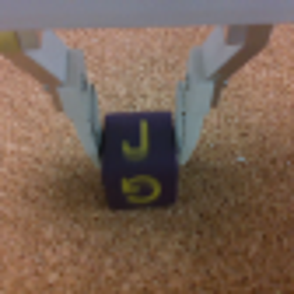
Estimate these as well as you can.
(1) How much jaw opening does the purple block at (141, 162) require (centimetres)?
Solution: 3.3 centimetres.
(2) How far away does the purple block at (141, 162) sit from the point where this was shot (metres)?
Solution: 0.164 metres.
